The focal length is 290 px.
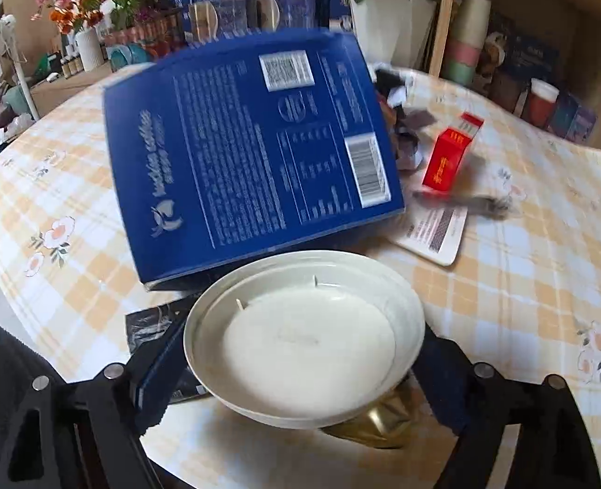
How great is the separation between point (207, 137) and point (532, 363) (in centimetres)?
23.8

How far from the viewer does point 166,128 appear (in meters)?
0.13

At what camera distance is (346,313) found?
0.12 metres

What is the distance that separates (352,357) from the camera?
0.340 ft

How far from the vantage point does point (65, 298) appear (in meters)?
0.15

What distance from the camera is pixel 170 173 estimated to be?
131 millimetres

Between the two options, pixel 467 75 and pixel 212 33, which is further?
pixel 212 33

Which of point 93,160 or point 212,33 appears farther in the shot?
point 212,33

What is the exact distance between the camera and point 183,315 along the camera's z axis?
0.353ft

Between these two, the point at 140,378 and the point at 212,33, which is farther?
the point at 212,33

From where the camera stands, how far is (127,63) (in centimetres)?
62.0

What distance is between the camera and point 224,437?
0.11 meters

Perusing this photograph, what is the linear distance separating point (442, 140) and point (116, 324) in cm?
25.9

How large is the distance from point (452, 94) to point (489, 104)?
78mm

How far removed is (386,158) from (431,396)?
122 mm

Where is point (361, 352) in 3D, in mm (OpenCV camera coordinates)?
(24, 42, 106)

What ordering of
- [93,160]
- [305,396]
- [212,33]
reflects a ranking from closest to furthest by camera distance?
[305,396] < [93,160] < [212,33]

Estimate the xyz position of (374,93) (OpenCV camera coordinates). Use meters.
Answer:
(0.042, -0.086, 0.144)

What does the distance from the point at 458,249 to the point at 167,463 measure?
229 millimetres

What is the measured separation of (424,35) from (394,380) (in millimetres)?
578

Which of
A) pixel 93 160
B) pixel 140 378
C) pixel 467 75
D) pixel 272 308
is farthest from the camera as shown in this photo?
pixel 467 75

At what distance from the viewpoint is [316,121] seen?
0.468 ft

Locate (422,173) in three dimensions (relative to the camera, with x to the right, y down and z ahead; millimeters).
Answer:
(110, -63, 238)
